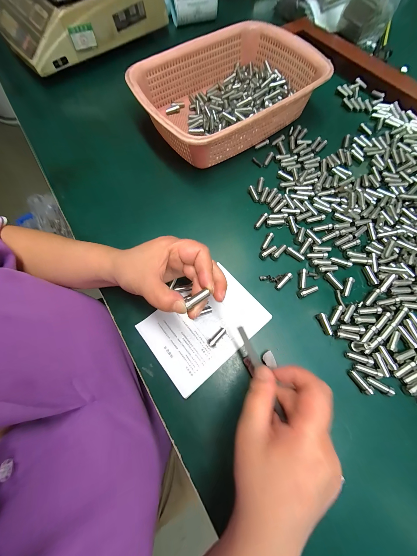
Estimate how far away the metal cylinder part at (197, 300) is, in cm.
18.5
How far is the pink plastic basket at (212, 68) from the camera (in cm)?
34.9
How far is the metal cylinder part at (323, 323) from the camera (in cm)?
25.0
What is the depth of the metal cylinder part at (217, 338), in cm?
24.7
